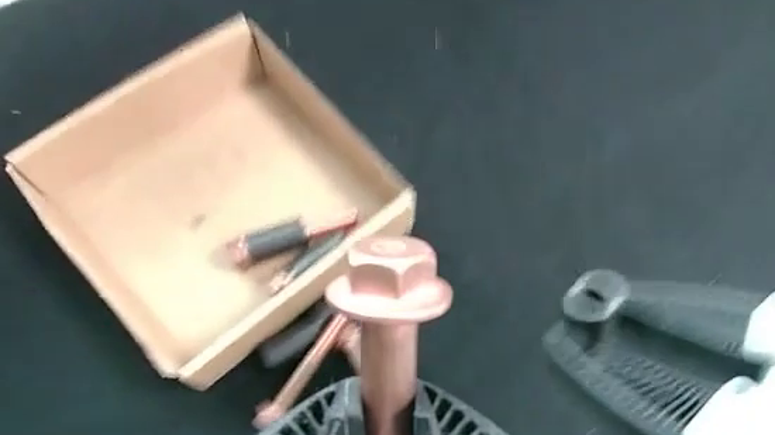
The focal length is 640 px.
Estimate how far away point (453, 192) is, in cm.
41.5
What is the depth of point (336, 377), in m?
0.364
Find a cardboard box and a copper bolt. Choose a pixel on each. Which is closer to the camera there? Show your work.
Cardboard box: at (99, 179), depth ≈ 39.2 cm
Copper bolt: at (388, 335), depth ≈ 11.6 cm
Depths: 11.6 < 39.2
Answer: copper bolt
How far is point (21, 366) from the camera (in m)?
0.367
